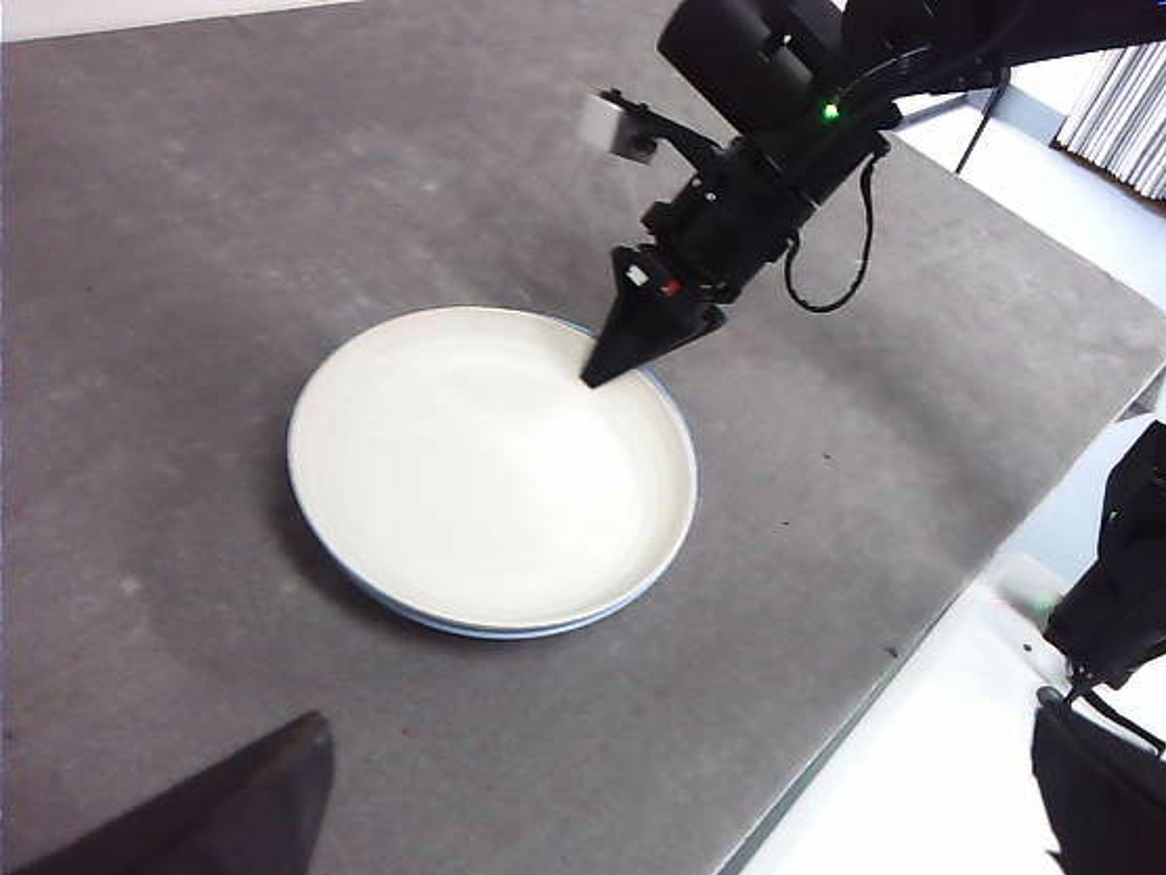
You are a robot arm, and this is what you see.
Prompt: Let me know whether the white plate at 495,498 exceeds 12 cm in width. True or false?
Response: True.

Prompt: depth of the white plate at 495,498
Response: 20.8 in.

